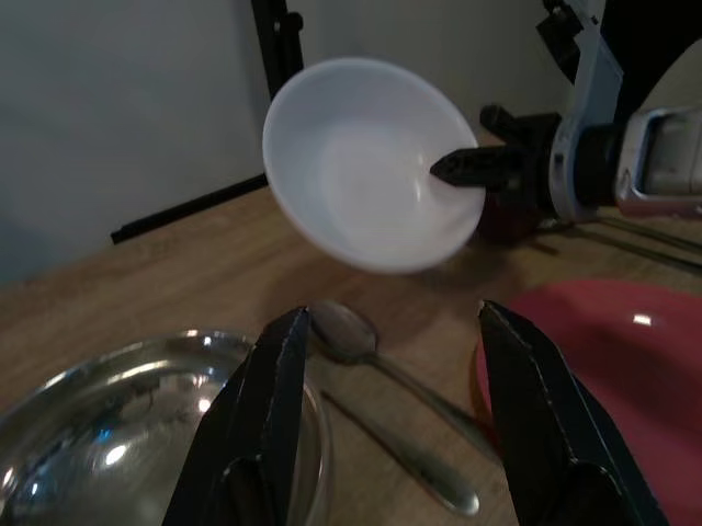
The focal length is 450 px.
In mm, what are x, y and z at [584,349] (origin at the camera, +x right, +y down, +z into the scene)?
(163, 62, 317)

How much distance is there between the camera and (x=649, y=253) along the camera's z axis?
16.50 inches

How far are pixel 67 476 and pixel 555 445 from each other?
0.792ft

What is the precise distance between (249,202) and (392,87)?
1.005 feet

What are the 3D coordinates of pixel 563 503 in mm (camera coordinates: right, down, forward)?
(32, 37, 68)

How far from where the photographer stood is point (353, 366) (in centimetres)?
32.3

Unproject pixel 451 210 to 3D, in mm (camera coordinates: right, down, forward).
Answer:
(69, -36, 318)

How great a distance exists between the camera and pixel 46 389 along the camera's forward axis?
0.237 meters

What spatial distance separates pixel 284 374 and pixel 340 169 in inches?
9.99

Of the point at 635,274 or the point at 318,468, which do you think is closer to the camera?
the point at 318,468

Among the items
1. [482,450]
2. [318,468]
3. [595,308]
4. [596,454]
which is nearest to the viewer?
[596,454]

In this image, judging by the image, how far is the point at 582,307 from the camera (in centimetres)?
34.6

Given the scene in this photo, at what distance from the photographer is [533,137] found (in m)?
0.277

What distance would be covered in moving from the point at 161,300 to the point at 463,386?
10.96 inches

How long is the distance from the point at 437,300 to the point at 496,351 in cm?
28.9

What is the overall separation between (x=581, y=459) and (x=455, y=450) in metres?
0.216

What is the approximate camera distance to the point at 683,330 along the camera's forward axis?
0.321 m

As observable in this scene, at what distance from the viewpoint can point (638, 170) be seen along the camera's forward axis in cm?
23.3

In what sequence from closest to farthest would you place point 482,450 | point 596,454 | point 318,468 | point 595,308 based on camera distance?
point 596,454
point 318,468
point 482,450
point 595,308

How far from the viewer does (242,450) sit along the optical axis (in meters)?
0.065

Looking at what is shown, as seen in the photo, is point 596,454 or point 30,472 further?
point 30,472

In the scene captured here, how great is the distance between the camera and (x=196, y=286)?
0.427 meters

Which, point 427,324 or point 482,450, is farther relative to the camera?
point 427,324
